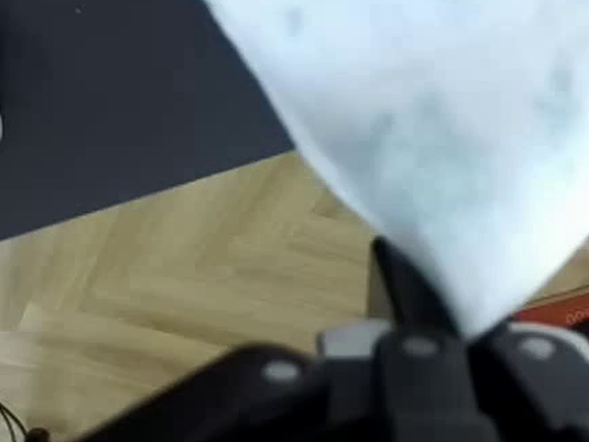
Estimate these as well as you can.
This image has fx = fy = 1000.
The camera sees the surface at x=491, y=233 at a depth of 6 inches.
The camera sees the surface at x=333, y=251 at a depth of 70 inches.
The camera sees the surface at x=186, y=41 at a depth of 20 inches.
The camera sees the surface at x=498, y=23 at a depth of 6 inches.
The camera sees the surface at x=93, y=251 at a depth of 67 inches.
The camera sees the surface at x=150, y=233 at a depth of 67 inches.
